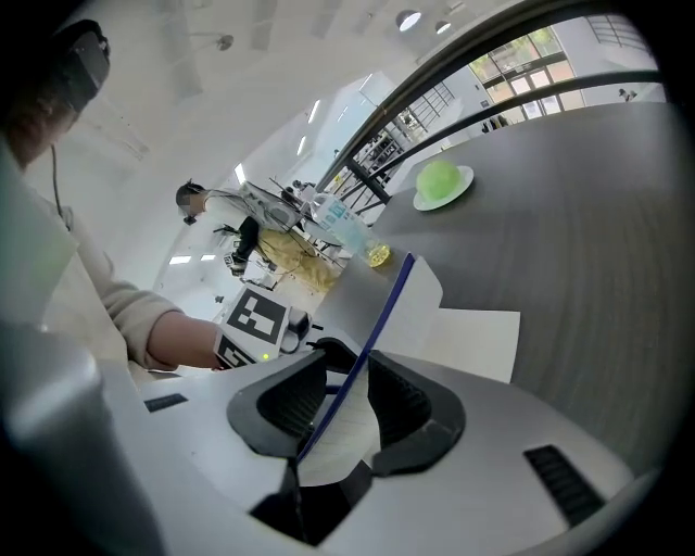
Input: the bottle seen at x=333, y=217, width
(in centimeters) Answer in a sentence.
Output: The real-world width of the bottle seen at x=333, y=217 is close to 5.7 cm.
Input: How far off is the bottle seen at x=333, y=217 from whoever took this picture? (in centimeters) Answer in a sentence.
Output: The bottle seen at x=333, y=217 lies at roughly 29.0 cm from the camera.
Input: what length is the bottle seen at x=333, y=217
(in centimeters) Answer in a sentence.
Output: Judging from the image, the bottle seen at x=333, y=217 is about 19.1 cm long.
